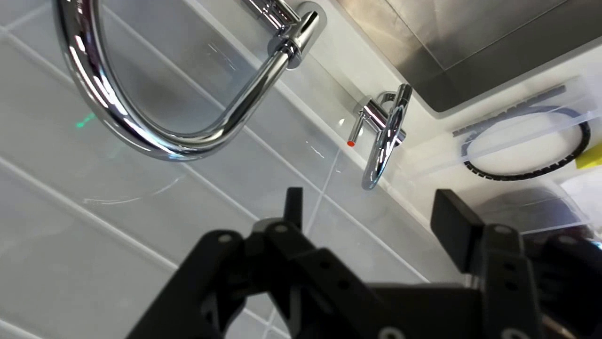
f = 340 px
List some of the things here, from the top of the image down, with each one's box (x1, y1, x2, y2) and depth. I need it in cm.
- stainless steel sink: [336, 0, 602, 118], 68.5 cm
- chrome faucet: [53, 0, 326, 161], 26.1 cm
- clear plastic container: [388, 78, 602, 237], 54.2 cm
- chrome faucet: [348, 84, 413, 190], 39.7 cm

